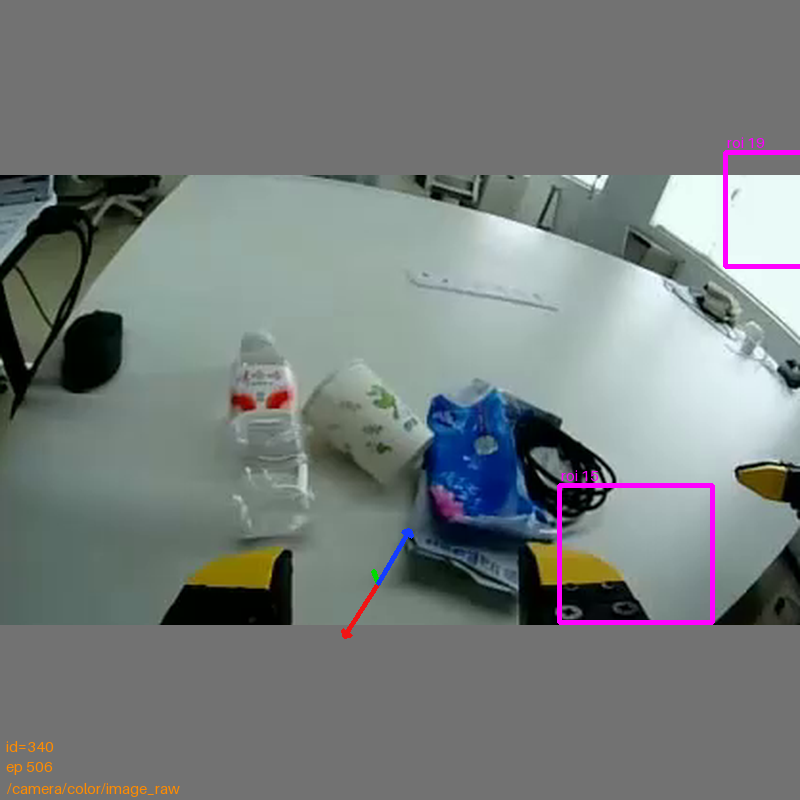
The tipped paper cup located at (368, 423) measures 0.056 meters across.
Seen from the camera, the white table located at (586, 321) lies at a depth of 0.707 meters.
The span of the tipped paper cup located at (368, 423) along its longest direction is 0.083 meters.
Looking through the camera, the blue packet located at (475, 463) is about 0.313 meters away.
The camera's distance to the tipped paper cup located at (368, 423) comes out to 0.271 meters.
